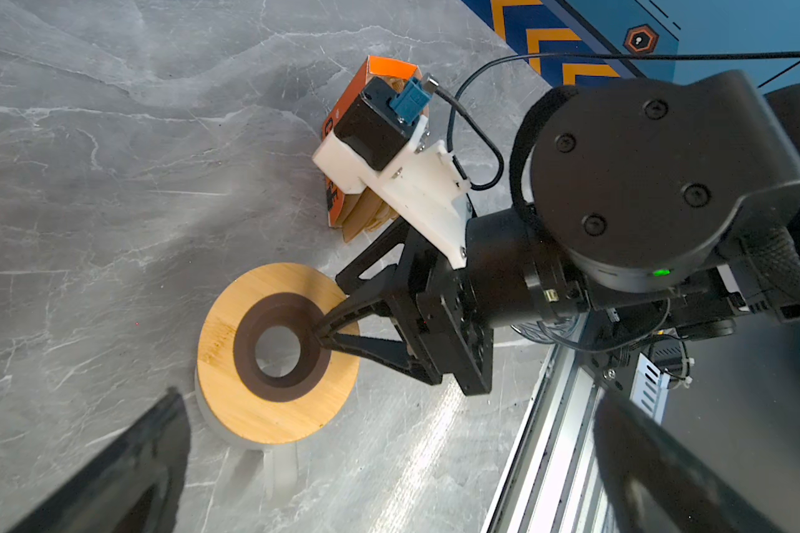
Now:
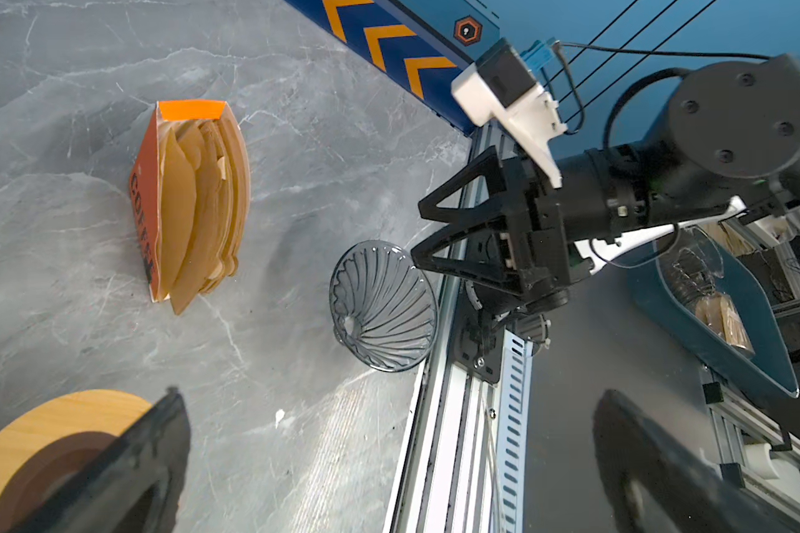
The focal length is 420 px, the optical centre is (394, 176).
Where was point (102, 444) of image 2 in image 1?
[307, 308]
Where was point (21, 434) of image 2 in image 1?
[257, 280]
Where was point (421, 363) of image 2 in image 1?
[548, 354]
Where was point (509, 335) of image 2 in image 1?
[644, 359]
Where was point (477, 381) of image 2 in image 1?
[603, 392]
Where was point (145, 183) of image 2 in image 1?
hidden
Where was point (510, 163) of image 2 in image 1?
moved
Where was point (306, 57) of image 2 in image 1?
[471, 47]
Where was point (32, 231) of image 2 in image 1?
[254, 148]
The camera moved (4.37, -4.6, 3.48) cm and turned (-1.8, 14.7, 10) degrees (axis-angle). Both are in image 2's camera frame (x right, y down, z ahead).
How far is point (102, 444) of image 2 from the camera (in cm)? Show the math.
In image 1: (307, 308)
Lens distortion: small, but non-square pixels can throw off triangulation
Depth by eye ≈ 22.4 cm
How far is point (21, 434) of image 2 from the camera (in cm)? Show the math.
In image 1: (257, 280)
Lens distortion: small, but non-square pixels can throw off triangulation
Depth by eye ≈ 21.1 cm
